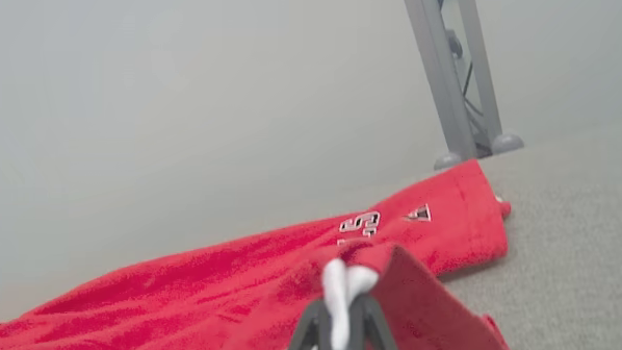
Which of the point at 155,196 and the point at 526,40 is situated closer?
the point at 526,40

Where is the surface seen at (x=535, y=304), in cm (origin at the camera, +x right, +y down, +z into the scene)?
(9.6, 5.5, 21.3)

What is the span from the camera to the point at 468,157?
0.643 metres

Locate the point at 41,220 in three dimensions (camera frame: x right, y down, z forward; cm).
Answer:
(-42.0, 7.1, 81.5)

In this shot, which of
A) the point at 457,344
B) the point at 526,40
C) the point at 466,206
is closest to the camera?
the point at 457,344

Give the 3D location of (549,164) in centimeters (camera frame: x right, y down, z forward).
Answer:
(14.9, -0.7, 31.6)

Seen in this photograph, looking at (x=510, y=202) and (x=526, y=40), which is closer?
(x=510, y=202)

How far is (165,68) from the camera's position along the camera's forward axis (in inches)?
25.75

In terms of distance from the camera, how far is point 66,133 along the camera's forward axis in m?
0.726

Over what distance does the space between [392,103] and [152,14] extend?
0.299m

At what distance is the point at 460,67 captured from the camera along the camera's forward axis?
1.965ft

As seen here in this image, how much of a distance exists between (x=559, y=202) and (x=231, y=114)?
46.8cm

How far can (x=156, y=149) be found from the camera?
71.3cm

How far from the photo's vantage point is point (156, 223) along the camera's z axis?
2.552ft

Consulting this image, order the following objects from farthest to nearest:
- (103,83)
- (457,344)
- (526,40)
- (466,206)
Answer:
(103,83) → (526,40) → (466,206) → (457,344)

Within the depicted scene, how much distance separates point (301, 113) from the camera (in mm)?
652

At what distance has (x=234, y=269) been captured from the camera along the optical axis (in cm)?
31.8

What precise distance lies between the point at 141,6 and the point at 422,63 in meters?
0.330

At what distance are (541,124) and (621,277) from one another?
1.442 ft

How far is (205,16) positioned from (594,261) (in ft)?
1.683

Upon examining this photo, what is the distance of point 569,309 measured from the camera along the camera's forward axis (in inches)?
7.98

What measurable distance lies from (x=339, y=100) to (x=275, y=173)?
0.137m

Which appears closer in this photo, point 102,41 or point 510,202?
point 510,202
